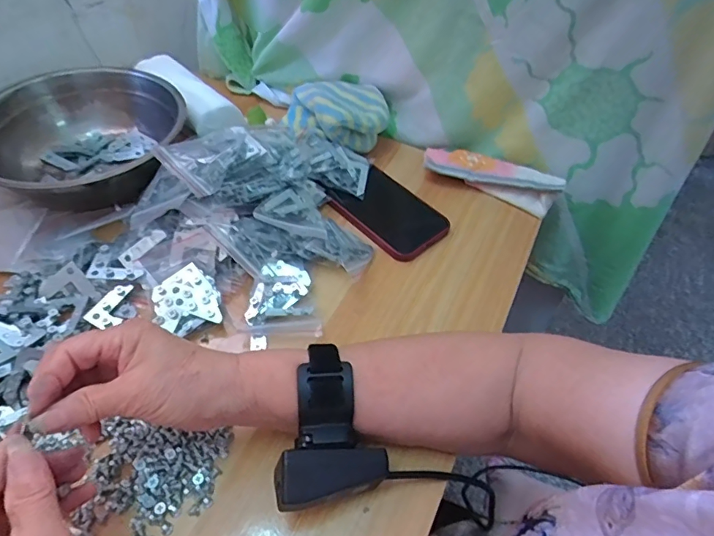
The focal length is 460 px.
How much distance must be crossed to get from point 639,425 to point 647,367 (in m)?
0.039

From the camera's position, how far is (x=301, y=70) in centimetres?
58.9

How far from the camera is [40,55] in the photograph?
21.81 inches

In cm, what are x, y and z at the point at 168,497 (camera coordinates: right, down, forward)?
(-12.6, 15.3, 30.9)

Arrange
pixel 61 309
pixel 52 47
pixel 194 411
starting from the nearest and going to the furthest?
1. pixel 194 411
2. pixel 61 309
3. pixel 52 47

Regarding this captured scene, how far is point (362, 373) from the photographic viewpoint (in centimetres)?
30.4

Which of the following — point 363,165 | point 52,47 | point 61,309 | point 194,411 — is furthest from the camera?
point 52,47

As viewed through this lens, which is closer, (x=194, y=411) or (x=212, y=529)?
(x=194, y=411)

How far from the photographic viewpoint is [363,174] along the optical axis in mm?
506

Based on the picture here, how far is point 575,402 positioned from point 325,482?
0.517 feet

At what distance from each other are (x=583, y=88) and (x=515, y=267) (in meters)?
0.193

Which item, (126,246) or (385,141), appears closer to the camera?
(126,246)

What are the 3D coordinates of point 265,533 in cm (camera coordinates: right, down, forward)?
(-5.9, 17.3, 30.1)

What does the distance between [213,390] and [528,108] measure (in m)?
0.441

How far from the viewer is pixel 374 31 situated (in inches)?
20.84

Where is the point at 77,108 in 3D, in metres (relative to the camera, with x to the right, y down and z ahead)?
(-0.334, -0.190, 0.553)

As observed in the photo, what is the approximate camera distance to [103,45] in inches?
24.64

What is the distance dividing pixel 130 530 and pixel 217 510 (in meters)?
0.054

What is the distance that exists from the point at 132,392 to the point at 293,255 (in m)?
0.205

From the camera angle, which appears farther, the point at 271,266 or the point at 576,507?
the point at 271,266

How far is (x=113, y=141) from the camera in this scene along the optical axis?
0.551 m

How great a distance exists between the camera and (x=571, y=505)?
0.215 metres

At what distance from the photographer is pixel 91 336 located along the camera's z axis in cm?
26.9
